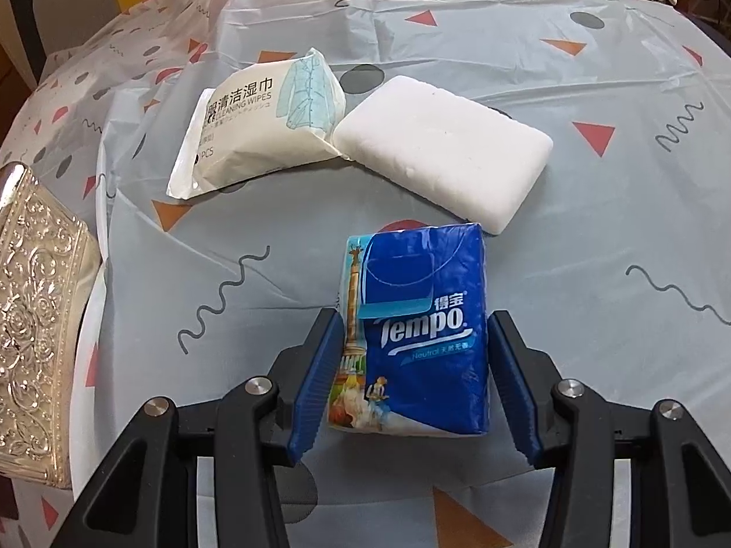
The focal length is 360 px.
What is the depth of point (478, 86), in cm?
20.8
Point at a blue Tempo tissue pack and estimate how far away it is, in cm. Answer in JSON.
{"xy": [413, 288], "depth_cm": 11.7}
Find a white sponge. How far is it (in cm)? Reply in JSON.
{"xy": [449, 149], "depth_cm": 16.0}
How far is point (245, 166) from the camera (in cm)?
17.8
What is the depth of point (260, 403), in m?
0.069
